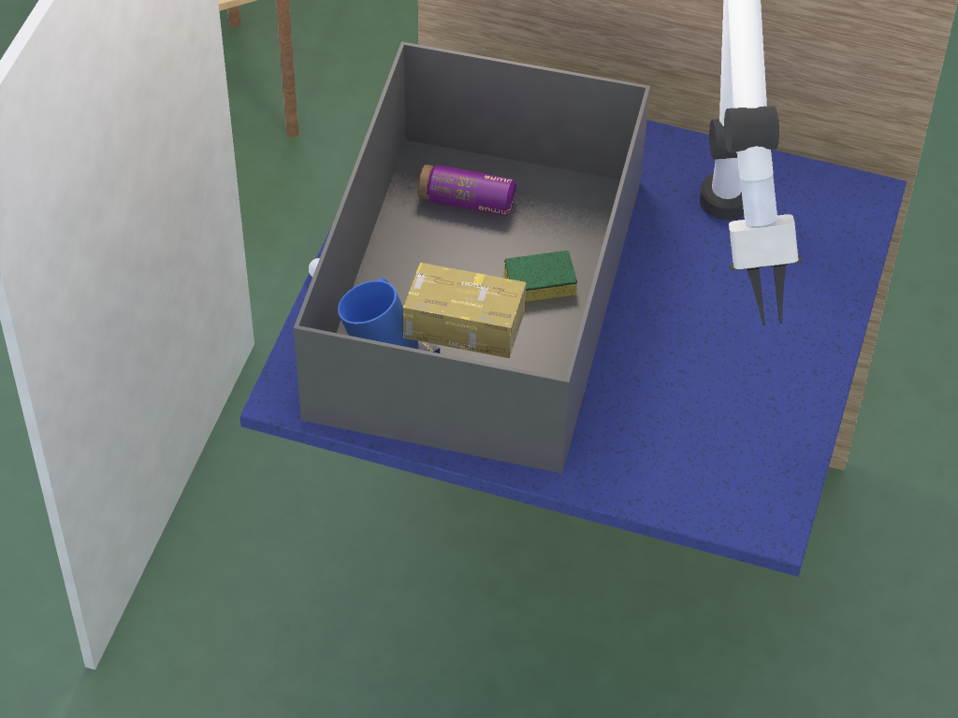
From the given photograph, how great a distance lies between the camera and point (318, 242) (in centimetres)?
481.5

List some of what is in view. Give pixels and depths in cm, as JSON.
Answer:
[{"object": "jar", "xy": [467, 189], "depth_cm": 359.7}, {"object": "box", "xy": [464, 309], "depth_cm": 324.9}]

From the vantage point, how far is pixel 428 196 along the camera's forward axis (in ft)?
11.881

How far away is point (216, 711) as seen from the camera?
4.113 metres

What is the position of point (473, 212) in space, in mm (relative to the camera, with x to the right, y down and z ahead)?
(-8, -236, 3637)

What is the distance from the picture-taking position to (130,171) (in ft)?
12.101

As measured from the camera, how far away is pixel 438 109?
3.661 meters

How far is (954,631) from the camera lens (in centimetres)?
423.8

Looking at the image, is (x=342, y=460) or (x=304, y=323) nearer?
(x=304, y=323)

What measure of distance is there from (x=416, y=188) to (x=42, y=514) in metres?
1.178

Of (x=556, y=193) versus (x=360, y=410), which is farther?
(x=556, y=193)

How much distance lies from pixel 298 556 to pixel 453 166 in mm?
980

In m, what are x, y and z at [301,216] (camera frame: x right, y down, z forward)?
(-0.381, -0.307, 4.860)

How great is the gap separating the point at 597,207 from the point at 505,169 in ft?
0.551

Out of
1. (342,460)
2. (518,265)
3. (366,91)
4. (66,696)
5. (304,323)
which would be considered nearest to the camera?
(304,323)

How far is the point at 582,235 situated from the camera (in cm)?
361.1

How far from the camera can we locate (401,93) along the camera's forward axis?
3624mm

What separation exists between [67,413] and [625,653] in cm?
116.6
